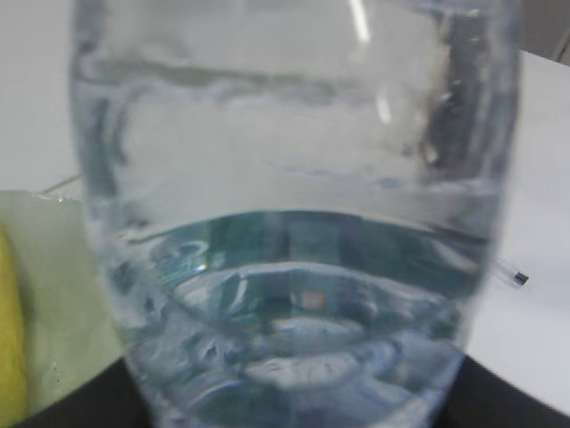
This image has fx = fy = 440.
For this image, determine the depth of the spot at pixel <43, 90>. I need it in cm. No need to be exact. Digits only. 53
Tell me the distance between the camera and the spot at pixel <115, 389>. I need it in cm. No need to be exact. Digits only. 7
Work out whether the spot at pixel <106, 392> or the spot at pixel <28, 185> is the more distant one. spot at pixel <28, 185>
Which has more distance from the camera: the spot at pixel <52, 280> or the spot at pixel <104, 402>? spot at pixel <52, 280>
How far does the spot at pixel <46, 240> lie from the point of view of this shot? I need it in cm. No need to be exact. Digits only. 33
